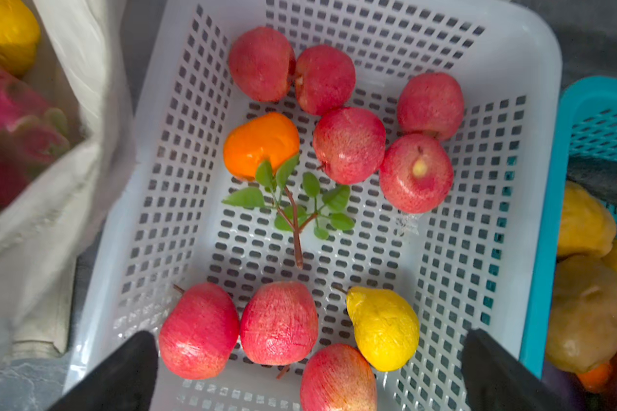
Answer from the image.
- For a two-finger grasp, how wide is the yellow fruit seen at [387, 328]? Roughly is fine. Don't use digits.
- five centimetres
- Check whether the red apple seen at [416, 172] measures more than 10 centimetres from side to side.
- no
